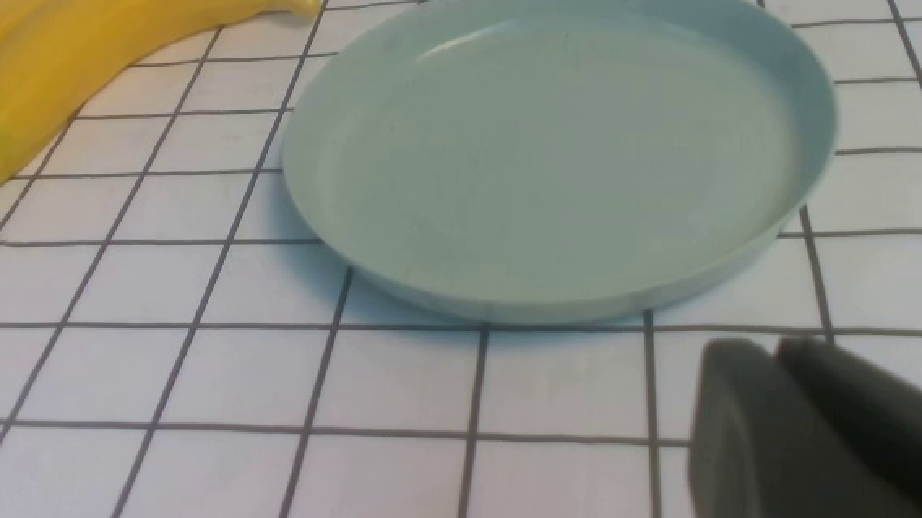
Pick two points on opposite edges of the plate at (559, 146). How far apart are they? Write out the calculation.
True span ≈ 19.1 cm
Opposite edges: (284, 159), (835, 137)
Span in the image = √((835 - 284)² + (159 - 137)²) = 551 px
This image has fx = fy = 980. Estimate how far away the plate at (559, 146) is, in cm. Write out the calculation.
Distance from the camera = focal length × true span / span in the image = 980 × 19.1 / 551 = 34.0 cm
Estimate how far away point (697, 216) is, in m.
0.322
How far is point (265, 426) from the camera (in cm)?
29.5
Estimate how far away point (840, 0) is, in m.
0.405
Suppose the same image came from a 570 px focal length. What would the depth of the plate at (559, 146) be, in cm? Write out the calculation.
Distance from the camera = focal length × true span / span in the image = 570 × 19.1 / 551 = 19.8 cm
